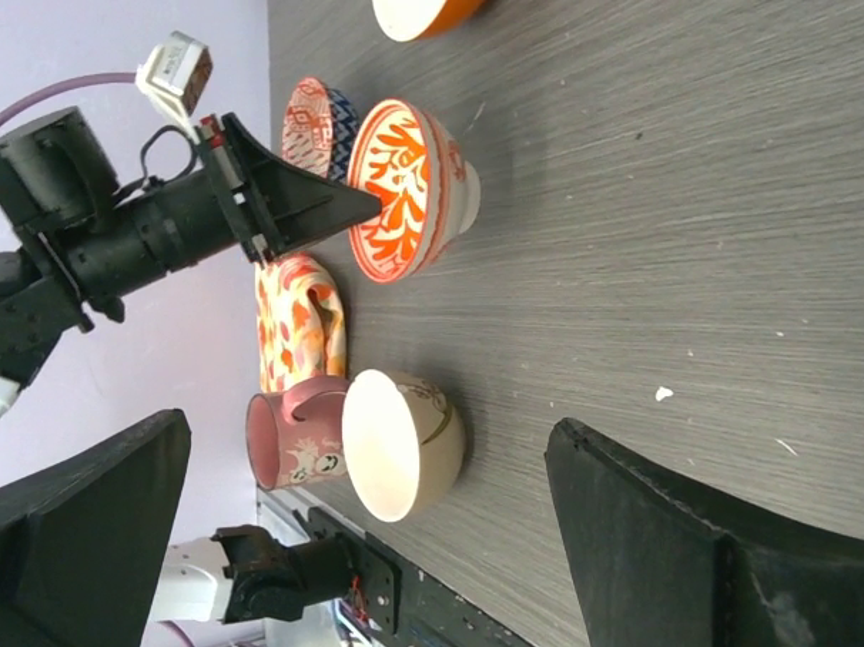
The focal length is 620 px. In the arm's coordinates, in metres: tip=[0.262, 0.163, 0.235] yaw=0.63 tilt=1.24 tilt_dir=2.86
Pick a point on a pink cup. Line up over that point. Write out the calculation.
Pink cup: at (294, 416)
Where the gripper would land: (827, 385)
Offset right in the image ≈ -0.346 m
Offset up in the image ≈ -0.047 m
Image right, in the arm's axes = (cos(yaw), sin(yaw)) = (cos(0.63), sin(0.63)) = (0.808, 0.589)
Image up, in the arm's axes = (-sin(yaw), cos(yaw)) = (-0.589, 0.808)
Move = offset right * image right + offset up * image up = -0.346 * (0.808, 0.589) + (-0.047) * (-0.589, 0.808) = (-0.252, -0.242) m
Goal = tip + move = (0.262, 0.163) + (-0.252, -0.242) = (0.010, -0.079) m
Distance to move = sqrt((-0.252)^2 + (-0.242)^2) = 0.349 m
Already lined up (within 0.02 m)? 0.349 >= 0.02, so no
